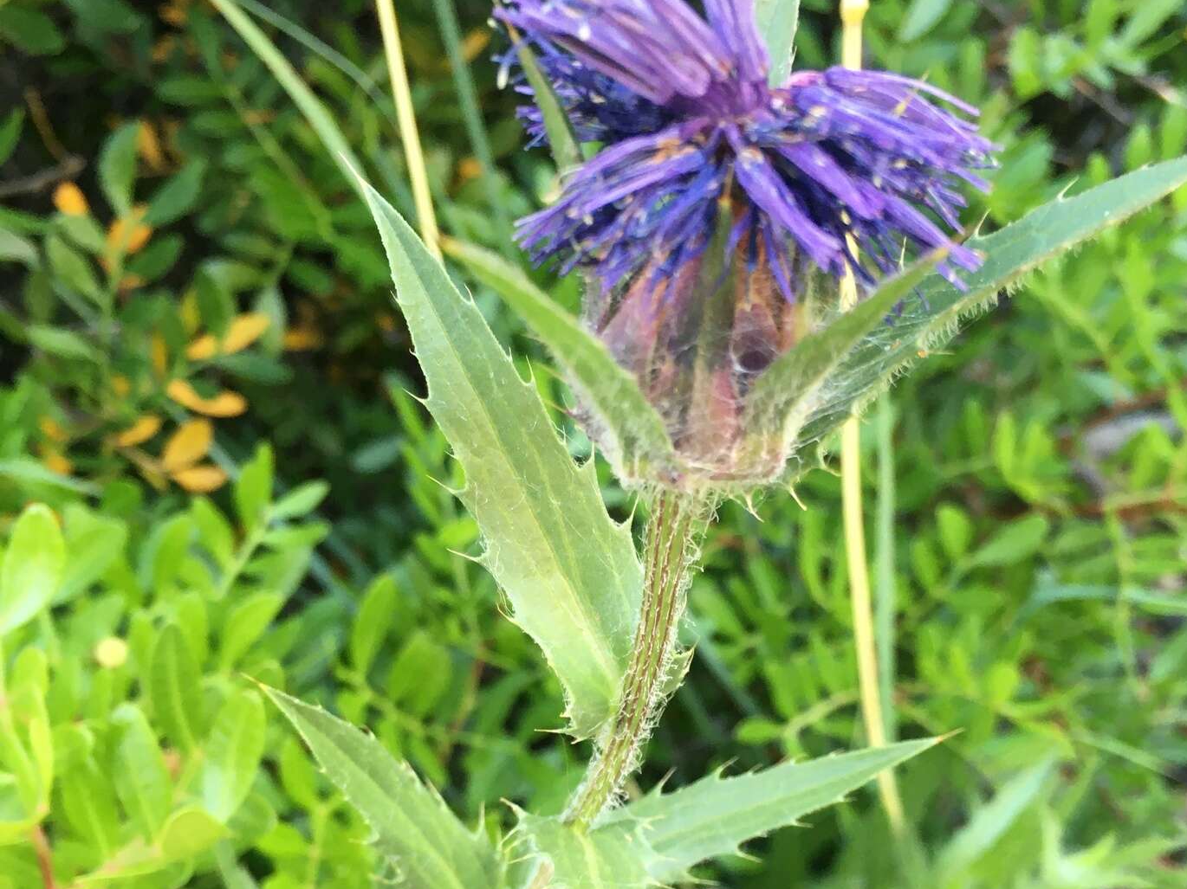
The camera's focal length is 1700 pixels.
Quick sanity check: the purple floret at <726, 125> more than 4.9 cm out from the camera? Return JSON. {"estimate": true}
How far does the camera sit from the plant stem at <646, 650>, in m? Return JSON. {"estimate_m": 0.136}
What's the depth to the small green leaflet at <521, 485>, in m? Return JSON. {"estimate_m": 0.139}
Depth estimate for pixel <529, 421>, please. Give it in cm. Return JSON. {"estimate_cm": 13.6}
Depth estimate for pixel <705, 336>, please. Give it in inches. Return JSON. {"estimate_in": 4.8}
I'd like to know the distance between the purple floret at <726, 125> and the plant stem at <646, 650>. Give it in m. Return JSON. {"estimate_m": 0.041}
